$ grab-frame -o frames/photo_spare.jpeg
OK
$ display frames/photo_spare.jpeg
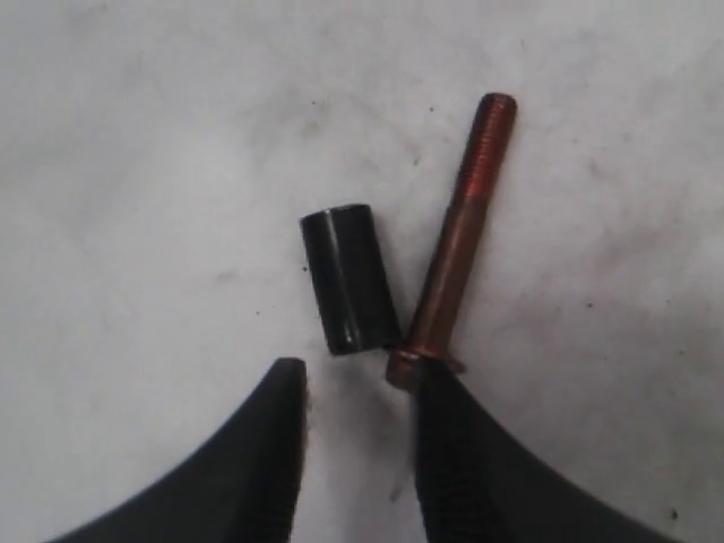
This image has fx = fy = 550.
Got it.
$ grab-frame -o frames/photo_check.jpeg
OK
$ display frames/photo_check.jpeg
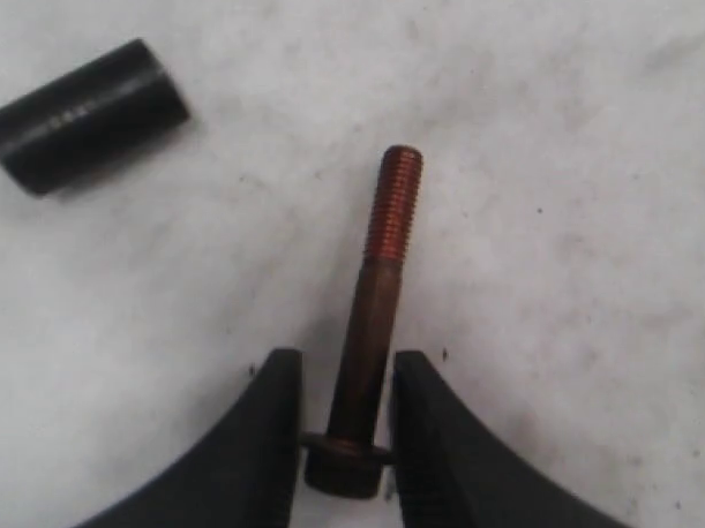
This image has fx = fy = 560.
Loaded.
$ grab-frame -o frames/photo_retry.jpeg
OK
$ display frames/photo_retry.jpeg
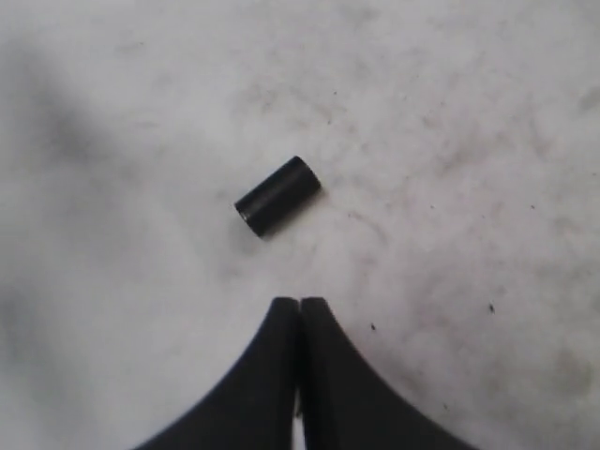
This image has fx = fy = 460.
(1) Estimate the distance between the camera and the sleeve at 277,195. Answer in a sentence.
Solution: The depth is 18.6cm.
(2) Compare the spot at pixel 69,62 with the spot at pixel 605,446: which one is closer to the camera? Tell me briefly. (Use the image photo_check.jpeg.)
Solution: The spot at pixel 69,62, by the look of it.
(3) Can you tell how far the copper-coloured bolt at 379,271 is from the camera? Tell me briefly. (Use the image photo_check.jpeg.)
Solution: Approximately 11.5cm.
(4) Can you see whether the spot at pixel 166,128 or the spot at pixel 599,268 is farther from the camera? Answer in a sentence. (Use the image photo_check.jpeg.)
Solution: The spot at pixel 599,268 sits farther back.
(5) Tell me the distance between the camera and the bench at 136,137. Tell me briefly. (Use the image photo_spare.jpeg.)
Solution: Somewhere near 15.1cm.
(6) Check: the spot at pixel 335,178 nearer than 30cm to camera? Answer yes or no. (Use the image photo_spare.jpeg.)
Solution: yes
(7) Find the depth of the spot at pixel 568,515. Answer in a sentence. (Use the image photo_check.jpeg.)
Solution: It's roughly 6.6cm from the lens.
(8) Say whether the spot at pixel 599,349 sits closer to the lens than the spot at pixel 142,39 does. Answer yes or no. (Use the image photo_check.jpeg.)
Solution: no
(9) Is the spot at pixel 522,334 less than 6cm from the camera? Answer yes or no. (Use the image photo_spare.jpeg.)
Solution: no
